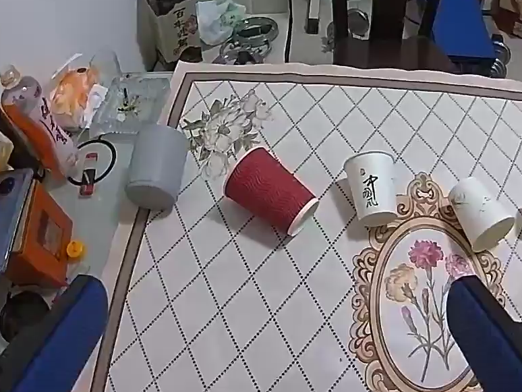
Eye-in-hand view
**Question:** How far is it from the red ribbed paper cup at (257, 181) over to the bottle at (25, 105), in m?
**Answer:** 0.351 metres.

**Question:** How about the red ribbed paper cup, does it exceed 0.05 metres across?
**Answer:** Yep.

**Question:** Work out how long the red ribbed paper cup is. I need it in m.
**Answer:** 0.116 metres.

